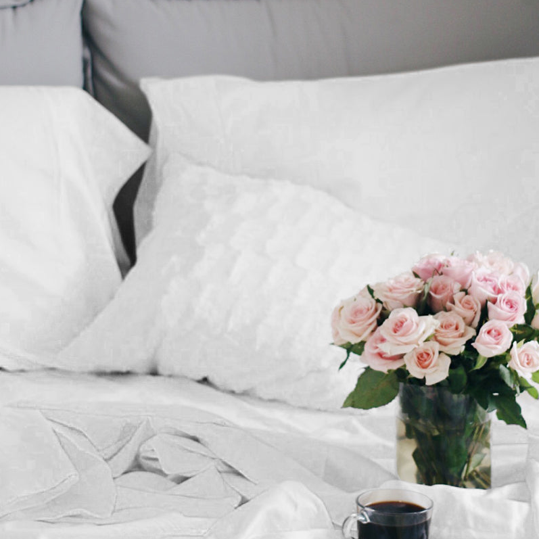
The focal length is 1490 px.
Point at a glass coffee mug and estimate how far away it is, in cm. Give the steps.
Pixel: (389, 525)
Endpoints: (341, 531), (430, 520)
Size in the image = sqrt((430 - 341)**2 + (531 - 520)**2) = 90 px
Actual size ~ 10.0 cm
Depth = focal length * actual size / size in the image = 1490 * 10.0 / 90 = 165.6 cm
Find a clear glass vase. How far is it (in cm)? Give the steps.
Pixel: (442, 438)
Endpoints: (400, 384), (483, 488)
Size in the image = sqrt((483 - 400)**2 + (488 - 384)**2) = 133 px
Actual size ~ 16.0 cm
Depth = focal length * actual size / size in the image = 1490 * 16.0 / 133 = 179.2 cm
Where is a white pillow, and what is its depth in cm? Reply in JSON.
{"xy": [416, 149], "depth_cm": 244.9}
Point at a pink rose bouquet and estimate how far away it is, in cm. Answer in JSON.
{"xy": [454, 331], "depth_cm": 172.6}
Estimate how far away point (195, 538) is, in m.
1.706
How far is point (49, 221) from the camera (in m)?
2.269
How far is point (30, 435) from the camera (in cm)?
188.3
